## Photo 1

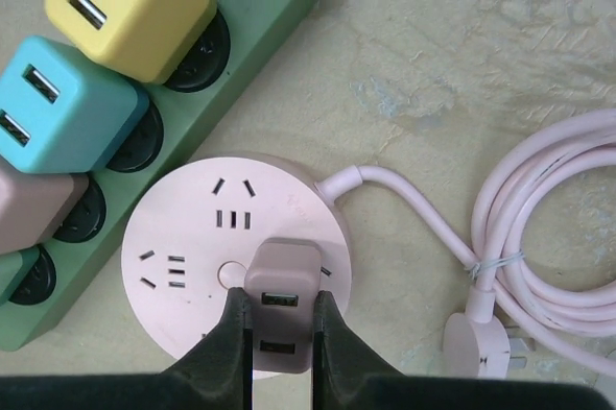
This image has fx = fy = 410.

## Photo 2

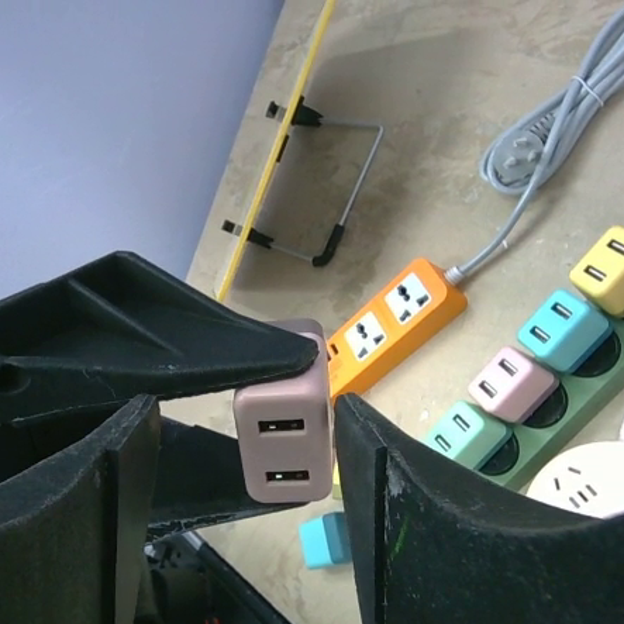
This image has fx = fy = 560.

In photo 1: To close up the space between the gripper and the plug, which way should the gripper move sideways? left
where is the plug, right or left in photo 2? right
